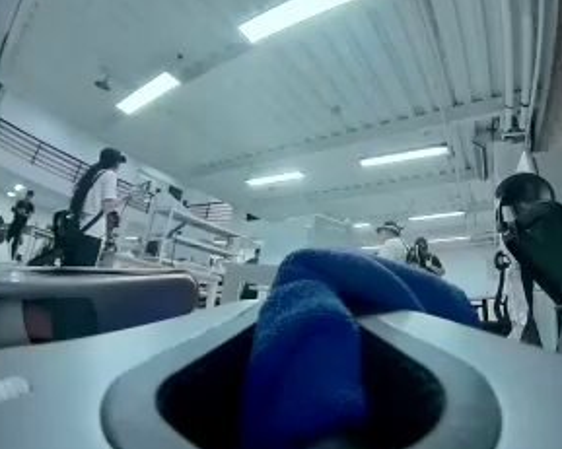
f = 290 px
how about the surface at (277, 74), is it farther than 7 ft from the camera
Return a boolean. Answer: True
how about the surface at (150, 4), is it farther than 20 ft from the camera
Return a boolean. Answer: False
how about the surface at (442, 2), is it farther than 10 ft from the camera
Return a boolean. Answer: False
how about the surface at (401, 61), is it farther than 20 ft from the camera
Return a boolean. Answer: False
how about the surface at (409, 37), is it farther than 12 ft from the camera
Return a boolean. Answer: False
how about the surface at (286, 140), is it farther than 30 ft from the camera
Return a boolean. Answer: False
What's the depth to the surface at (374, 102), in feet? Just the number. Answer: 10.8
